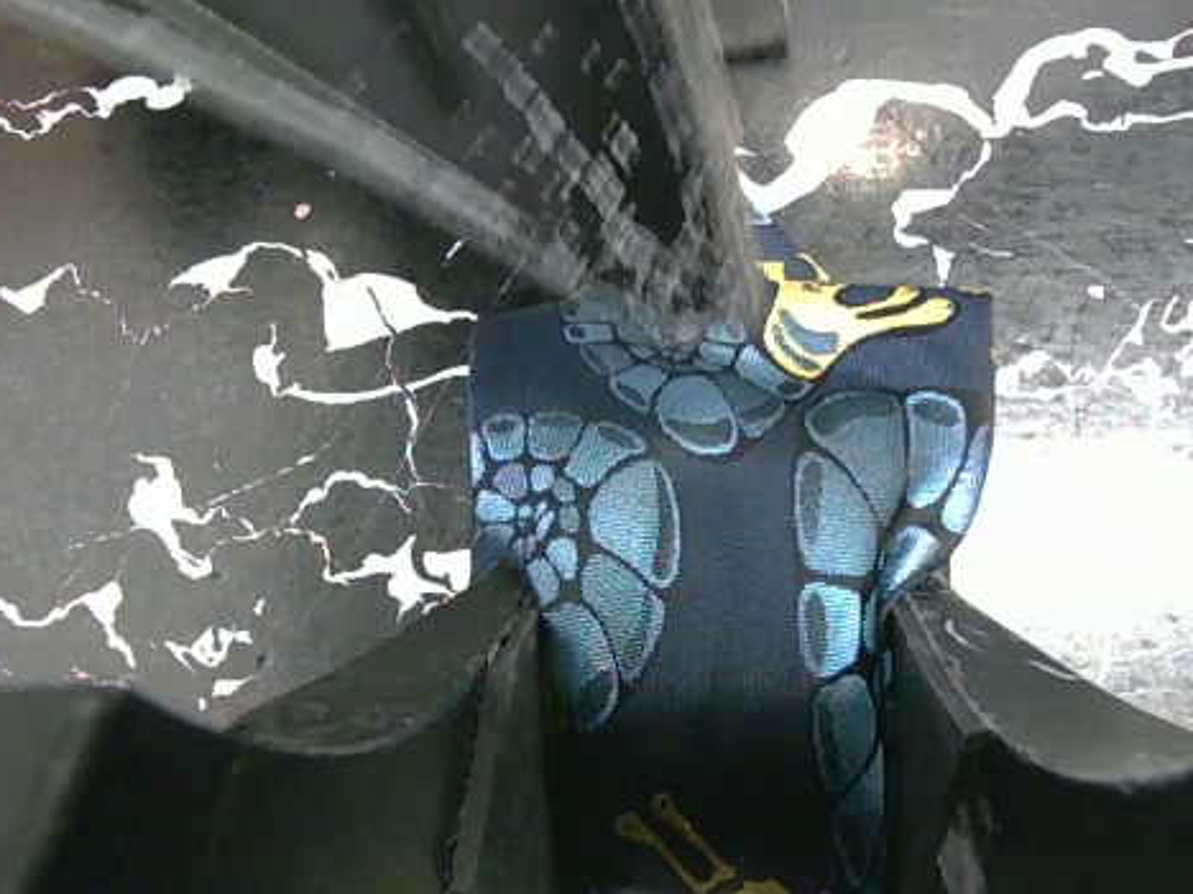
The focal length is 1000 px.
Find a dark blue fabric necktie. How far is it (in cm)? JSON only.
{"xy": [719, 507], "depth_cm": 11.8}
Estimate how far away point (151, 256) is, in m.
0.177
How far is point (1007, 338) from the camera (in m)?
0.168
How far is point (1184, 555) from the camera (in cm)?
16.1
